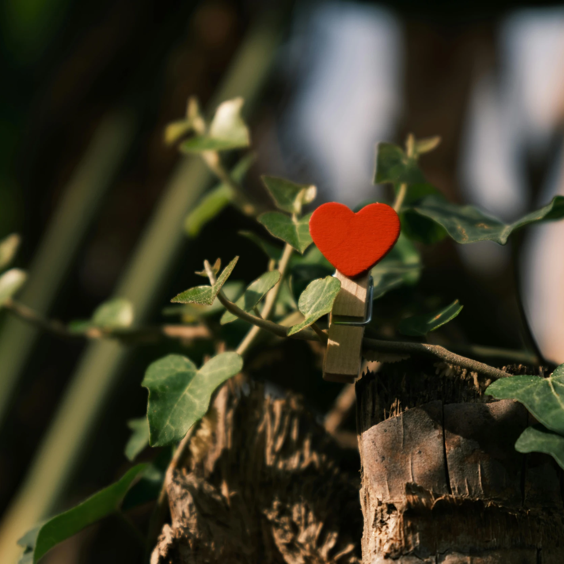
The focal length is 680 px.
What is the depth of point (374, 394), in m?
0.134
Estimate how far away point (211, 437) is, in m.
0.154
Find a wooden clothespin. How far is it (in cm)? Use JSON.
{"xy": [353, 275], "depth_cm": 13.3}
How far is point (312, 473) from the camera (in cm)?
15.4
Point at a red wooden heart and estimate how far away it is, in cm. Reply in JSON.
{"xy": [354, 235], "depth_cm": 13.4}
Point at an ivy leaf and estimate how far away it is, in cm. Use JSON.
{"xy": [499, 230], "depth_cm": 14.8}
